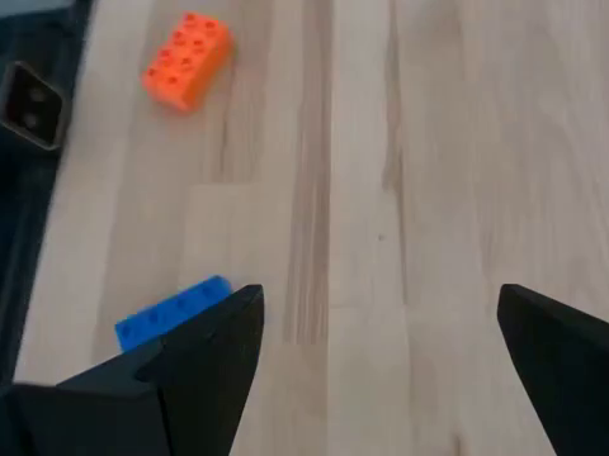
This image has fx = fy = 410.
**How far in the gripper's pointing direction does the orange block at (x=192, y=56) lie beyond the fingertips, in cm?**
approx. 19.8 cm

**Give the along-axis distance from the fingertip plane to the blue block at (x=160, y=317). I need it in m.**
approx. 0.094 m

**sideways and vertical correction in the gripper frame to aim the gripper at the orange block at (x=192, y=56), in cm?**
left by 10.9 cm, then up by 6.9 cm

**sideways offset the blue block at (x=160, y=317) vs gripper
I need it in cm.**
left by 10.8 cm

